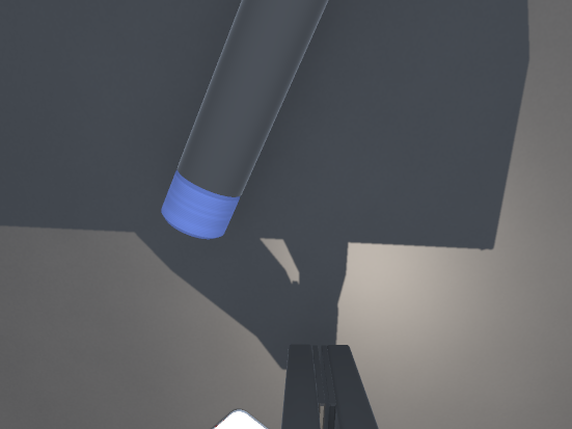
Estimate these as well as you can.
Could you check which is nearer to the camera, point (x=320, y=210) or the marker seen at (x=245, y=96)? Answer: The marker seen at (x=245, y=96).
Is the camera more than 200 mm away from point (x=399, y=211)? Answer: Nope.
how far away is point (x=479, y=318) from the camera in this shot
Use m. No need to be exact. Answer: About 0.11 m.
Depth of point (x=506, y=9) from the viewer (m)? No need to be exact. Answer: About 0.09 m.
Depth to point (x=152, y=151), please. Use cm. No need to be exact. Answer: About 10 cm.
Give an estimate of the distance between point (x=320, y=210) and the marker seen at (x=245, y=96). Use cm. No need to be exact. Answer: About 3 cm.
